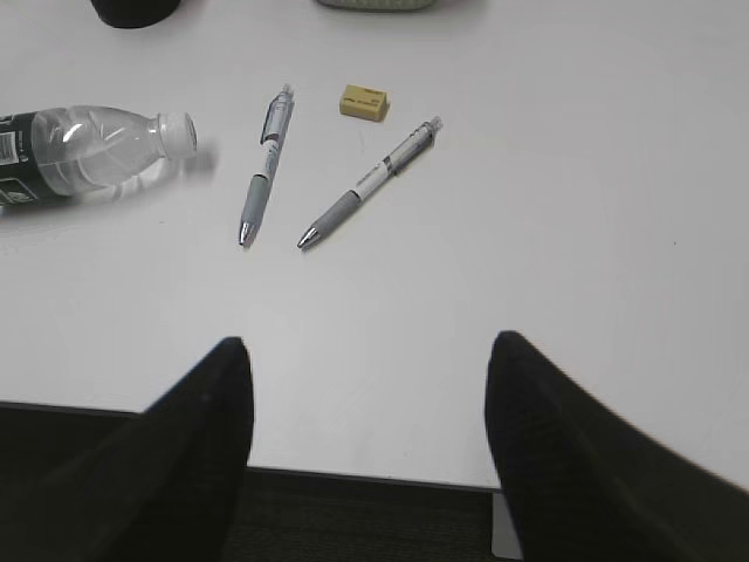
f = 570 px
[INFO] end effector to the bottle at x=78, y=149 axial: 0.278 metres
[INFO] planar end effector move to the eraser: left 0.002 metres, up 0.001 metres
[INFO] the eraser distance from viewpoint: 0.433 metres
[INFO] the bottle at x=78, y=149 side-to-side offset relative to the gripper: left 0.185 metres
